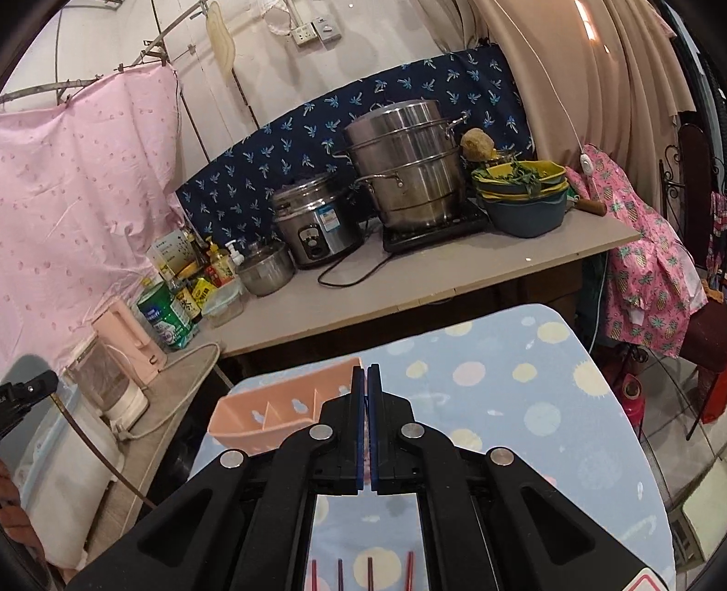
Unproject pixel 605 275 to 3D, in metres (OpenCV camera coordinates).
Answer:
(0.668, -0.062, 0.576)

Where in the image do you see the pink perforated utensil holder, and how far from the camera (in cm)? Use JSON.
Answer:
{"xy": [272, 415], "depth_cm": 30.1}

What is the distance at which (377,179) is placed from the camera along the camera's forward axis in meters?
0.657

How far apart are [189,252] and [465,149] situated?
114.2 centimetres

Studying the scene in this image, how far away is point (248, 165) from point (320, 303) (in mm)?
707

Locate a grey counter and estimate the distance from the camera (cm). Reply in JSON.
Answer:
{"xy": [410, 290], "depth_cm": 57.3}

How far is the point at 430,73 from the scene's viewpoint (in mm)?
759

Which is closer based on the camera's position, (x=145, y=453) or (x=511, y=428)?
(x=511, y=428)

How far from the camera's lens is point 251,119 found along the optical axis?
0.969m

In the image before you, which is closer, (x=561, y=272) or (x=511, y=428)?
(x=511, y=428)

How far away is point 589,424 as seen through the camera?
22.6cm

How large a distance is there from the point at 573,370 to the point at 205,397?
0.799 m

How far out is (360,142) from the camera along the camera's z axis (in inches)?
24.83

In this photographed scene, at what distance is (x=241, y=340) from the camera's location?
672mm

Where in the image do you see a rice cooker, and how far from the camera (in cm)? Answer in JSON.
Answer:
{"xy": [314, 226], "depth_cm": 80.3}

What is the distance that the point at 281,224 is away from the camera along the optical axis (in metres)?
0.828

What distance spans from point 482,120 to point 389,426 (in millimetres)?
1028

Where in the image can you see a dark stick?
(95,452)

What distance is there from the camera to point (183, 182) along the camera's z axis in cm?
108.1

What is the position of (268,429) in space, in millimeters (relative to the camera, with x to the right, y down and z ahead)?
(-90, 124, 236)

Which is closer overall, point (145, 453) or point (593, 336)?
point (145, 453)
